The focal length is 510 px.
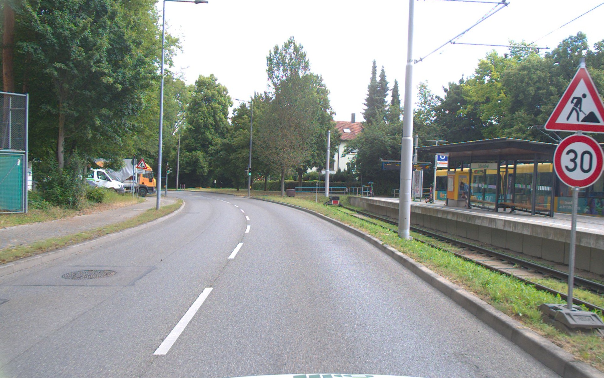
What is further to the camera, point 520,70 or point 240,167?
point 240,167

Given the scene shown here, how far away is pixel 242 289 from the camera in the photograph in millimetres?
7596

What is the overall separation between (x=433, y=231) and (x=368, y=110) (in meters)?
42.5

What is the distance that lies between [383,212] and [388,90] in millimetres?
30328

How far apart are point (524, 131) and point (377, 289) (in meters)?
38.7

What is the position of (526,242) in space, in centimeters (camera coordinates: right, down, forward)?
(738, 179, 1708)

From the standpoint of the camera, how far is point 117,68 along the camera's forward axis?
20444 mm

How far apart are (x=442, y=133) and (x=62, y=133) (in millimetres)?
48807

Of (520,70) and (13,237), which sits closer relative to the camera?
(13,237)

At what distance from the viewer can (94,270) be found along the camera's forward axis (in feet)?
29.4

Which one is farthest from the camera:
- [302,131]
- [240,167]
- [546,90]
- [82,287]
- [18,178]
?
[240,167]

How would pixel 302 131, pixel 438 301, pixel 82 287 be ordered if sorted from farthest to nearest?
pixel 302 131
pixel 82 287
pixel 438 301

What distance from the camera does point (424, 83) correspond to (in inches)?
2488

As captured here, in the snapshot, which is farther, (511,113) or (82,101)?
(511,113)

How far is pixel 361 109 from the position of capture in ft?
221

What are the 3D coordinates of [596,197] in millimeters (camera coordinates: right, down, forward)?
(12954, 477, 22693)

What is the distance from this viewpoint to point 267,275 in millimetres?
8864

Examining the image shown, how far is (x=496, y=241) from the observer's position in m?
19.3

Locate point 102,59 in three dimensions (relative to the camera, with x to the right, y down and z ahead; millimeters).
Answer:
(-7712, -4525, 19125)

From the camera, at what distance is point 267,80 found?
47870 mm

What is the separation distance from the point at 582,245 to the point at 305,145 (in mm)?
37644

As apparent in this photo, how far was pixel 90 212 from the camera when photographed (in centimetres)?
2156

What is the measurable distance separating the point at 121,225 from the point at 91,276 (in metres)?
8.28
